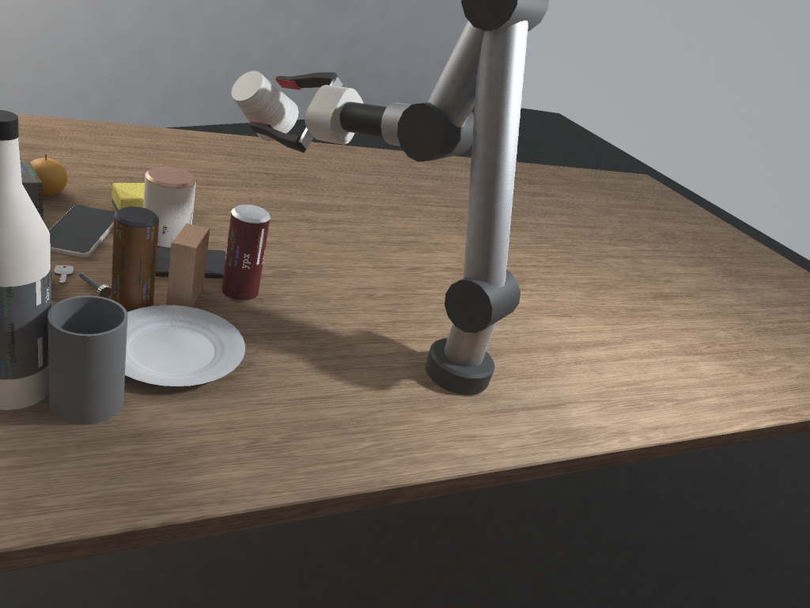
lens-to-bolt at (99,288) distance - 902 mm
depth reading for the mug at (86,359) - 673 mm
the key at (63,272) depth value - 935 mm
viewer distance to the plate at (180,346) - 859 mm
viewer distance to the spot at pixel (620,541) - 1884 mm
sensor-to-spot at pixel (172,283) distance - 917 mm
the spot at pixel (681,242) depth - 1703 mm
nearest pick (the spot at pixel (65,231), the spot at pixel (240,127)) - the spot at pixel (65,231)
